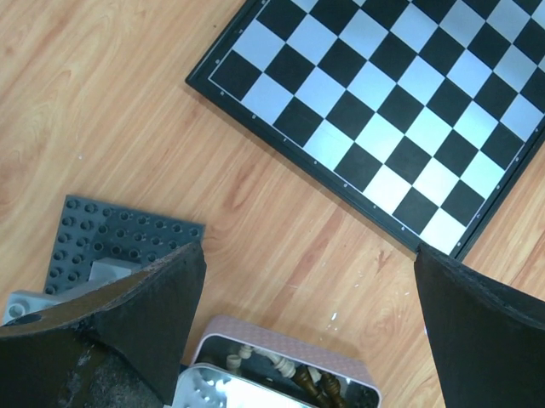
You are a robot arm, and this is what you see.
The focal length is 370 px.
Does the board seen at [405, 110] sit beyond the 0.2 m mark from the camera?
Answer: Yes
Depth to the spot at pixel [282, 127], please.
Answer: 0.346 m
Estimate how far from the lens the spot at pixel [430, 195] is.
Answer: 0.347 m
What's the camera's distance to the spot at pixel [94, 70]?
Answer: 0.365 m
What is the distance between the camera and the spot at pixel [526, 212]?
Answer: 0.369 m
